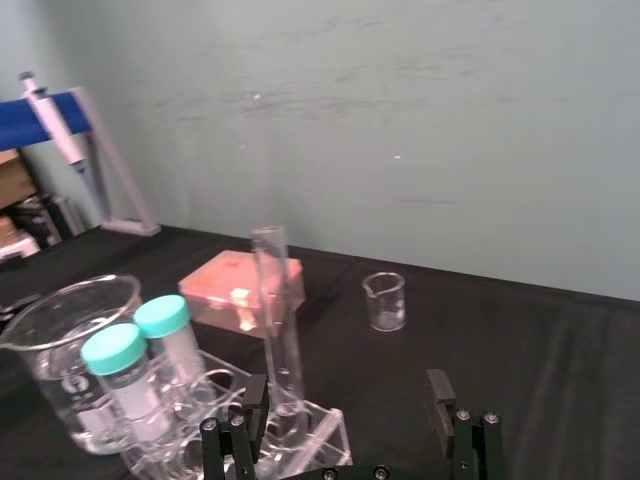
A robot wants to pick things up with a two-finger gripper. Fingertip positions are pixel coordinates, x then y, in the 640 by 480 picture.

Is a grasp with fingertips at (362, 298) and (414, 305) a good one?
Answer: Yes

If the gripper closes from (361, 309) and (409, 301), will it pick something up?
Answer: Yes

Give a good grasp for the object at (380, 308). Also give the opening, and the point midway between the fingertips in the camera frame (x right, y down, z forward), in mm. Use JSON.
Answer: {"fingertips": [[357, 308], [415, 303]], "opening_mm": 60, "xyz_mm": [64, 62, 409]}

